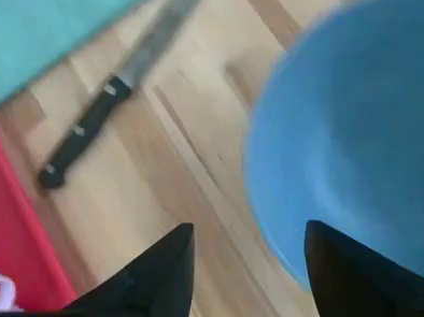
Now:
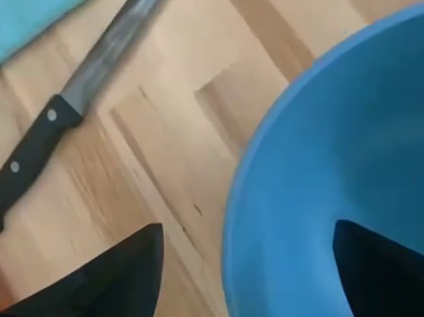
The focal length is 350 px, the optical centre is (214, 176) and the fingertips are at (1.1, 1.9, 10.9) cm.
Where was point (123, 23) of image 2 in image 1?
[165, 20]
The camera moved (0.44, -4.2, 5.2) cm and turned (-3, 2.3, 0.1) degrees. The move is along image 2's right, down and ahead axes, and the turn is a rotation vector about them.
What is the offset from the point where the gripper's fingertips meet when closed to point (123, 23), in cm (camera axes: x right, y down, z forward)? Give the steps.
Same point in image 1: (165, 20)
Lens distortion: small
Without the rotation = (165, 20) rotated by (3, -2.3, -0.1) degrees = (149, -4)
Parallax in y = -4 - 23 = -27 px
Pixels from centre = -4 - 176 = -180 px
Depth = (focal length * move down - pixels from centre * move ahead) / parallax = (350 * (-4.2) - (-180) * 5.2) / (-27) = (-1470 - (-936)) / (-27) = -534 / (-27) = 19.8 cm
Right of the camera ≈ -5.2 cm
Down from the camera ≈ -8.8 cm
Offset = (right, down, depth) - fingertips = (-5.2, -8.8, 19.8) - (1.1, 1.9, 10.9) = (-6.3, -10.7, 8.9) cm
Between the fingers? no
